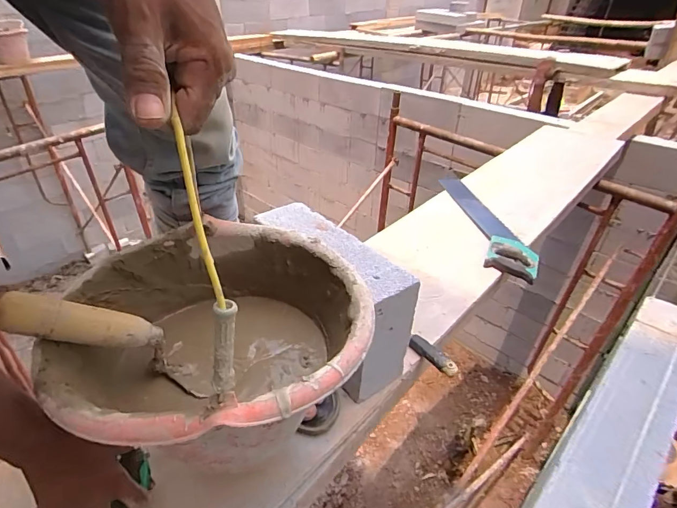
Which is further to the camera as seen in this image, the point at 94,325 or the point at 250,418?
the point at 94,325

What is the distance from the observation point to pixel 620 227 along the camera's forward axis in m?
2.028

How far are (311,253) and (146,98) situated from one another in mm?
285

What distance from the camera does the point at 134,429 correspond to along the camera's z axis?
0.993 ft

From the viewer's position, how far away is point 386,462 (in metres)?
2.102

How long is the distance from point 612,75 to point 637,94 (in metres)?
0.295

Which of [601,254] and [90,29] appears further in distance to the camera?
[601,254]

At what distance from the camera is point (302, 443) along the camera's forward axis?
1.845 feet

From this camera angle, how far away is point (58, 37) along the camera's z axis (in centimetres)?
35.8

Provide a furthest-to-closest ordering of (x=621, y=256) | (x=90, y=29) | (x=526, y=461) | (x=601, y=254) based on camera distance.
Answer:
(x=526, y=461) > (x=601, y=254) > (x=621, y=256) > (x=90, y=29)

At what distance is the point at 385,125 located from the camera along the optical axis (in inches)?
110.28

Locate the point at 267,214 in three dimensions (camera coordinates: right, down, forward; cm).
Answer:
(-12.4, -6.8, 70.0)

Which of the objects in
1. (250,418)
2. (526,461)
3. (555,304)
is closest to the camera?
(250,418)

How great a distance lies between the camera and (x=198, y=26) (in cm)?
23.0

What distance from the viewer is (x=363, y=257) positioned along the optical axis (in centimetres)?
61.3

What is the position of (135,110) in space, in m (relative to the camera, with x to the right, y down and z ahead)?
(-0.105, -0.074, 0.206)

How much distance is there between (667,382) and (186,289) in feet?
2.436

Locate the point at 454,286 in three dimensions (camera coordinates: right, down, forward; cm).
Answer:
(24.8, 7.1, 88.7)

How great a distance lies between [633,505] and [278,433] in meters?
0.426

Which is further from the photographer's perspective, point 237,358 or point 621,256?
point 621,256

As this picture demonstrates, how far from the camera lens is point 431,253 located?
1024 mm

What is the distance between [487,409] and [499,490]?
495mm

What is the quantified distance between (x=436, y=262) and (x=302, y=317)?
558mm
